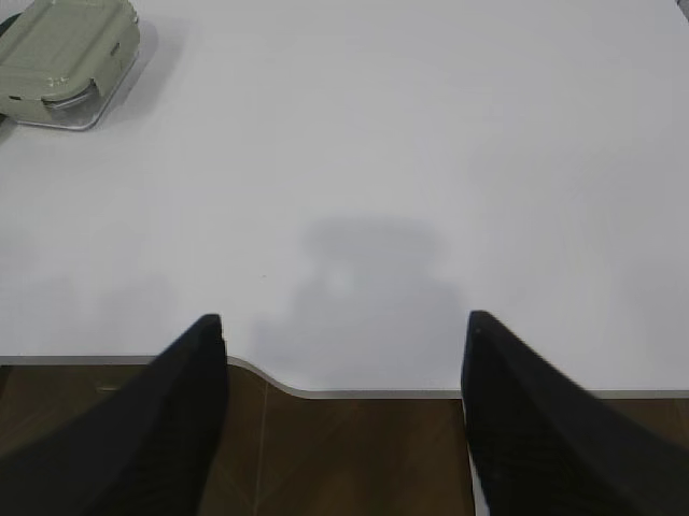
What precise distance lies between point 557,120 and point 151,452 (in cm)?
47.5

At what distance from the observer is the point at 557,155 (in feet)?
1.490

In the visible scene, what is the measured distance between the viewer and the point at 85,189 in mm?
435

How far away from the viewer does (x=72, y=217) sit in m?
0.419

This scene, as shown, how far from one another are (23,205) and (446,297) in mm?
340

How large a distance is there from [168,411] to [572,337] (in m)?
0.328

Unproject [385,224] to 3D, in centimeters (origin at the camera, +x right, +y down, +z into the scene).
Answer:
(3.0, -1.1, 41.3)

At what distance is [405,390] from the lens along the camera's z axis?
0.338 metres

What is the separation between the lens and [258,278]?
1.265 ft

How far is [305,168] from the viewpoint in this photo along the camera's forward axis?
448 millimetres

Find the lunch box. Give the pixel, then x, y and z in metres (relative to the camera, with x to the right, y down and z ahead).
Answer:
(66,59), at (-0.233, -0.148, 0.442)

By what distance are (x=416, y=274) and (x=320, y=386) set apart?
107 mm

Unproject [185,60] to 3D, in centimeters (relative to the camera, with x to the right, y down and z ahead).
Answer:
(-16.1, -17.7, 53.0)

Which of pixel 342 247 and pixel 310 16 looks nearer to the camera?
pixel 342 247

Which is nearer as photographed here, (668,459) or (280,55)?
(668,459)

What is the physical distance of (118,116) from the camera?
19.02 inches

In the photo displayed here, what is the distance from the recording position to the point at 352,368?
0.345 metres

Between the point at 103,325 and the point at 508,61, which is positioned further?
the point at 508,61
